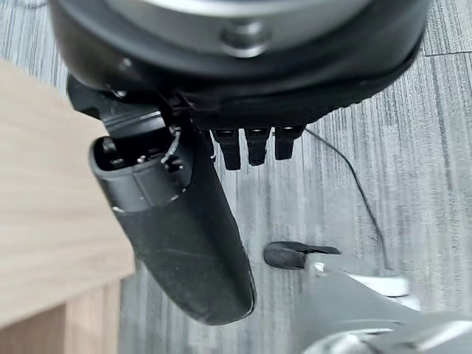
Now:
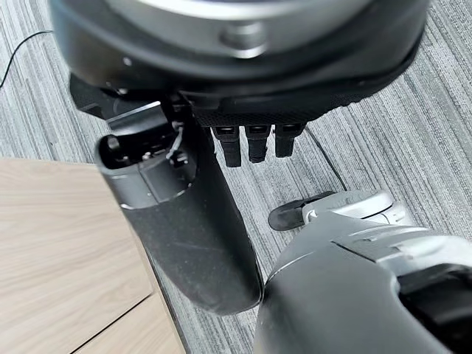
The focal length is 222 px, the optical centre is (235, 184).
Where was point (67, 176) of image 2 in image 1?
[76, 118]
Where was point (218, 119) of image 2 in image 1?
on the gripper
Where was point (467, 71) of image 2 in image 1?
out of view
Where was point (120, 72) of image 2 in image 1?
on the gripper
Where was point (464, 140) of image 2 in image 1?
out of view
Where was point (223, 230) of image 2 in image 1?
on the gripper
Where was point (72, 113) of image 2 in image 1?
hidden
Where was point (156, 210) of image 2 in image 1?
moved
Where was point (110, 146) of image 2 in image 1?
on the gripper
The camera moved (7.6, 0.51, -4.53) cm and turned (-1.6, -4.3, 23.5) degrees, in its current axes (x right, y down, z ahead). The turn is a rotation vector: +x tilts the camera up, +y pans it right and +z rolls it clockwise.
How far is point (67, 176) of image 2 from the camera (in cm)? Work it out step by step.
Match in image 1: (76, 118)
Lens distortion: small
Corrected for the turn = (76, 118) rotated by (1.6, 4.3, -23.5) degrees = (86, 178)
Shift in x = 86 - 67 = 19 px
Pixels from centre = 86 - 235 = -149 px
Depth = (focal length * move right - pixels from centre * move ahead) / shift = (222 * 7.6 - (-149) * (-4.53)) / 19 = (1687.2 - 674.97) / 19 = 1012.23 / 19 = 53.3 cm
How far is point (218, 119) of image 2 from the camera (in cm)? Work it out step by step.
Match in image 1: it moves with the camera, so can't triangulate
Depth by eye: about 6.6 cm
